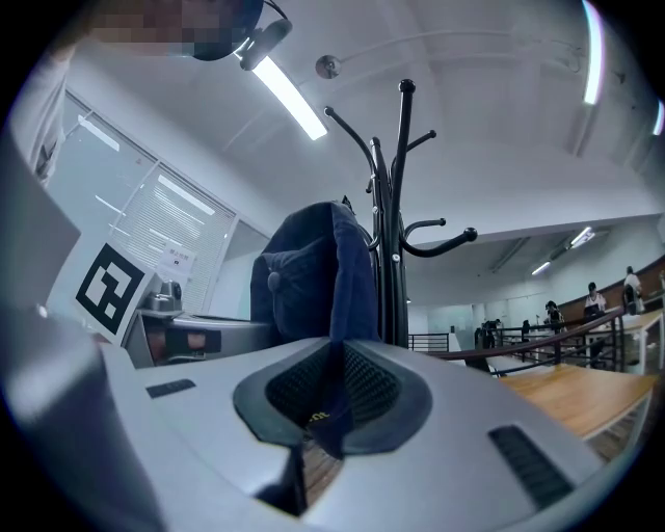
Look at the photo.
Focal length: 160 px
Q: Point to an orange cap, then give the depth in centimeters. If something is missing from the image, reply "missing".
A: missing
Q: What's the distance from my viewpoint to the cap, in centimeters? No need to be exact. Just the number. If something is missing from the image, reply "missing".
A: 13
